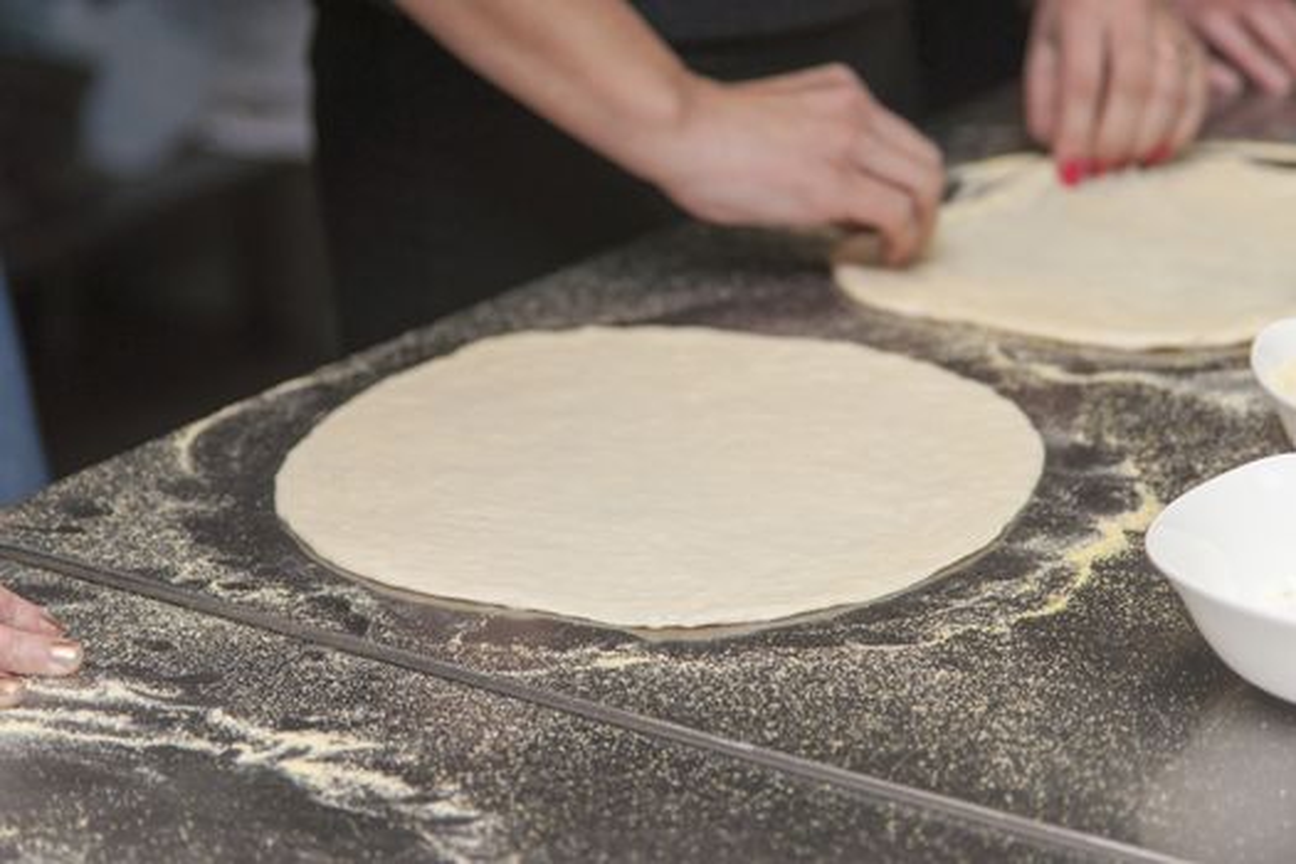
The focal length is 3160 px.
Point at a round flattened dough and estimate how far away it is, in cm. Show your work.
Pixel: (662, 477)
Endpoints: (277, 485), (1040, 462)
Size in pixels = sqrt((1040 - 277)**2 + (485 - 462)**2) = 763 px
Real size ~ 34.0 cm
Distance from the camera = focal length * real size / size in pixels = 3160 * 34.0 / 763 = 140.8 cm
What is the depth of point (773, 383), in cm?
150.5
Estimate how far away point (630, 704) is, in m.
1.218
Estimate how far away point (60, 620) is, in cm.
129.0
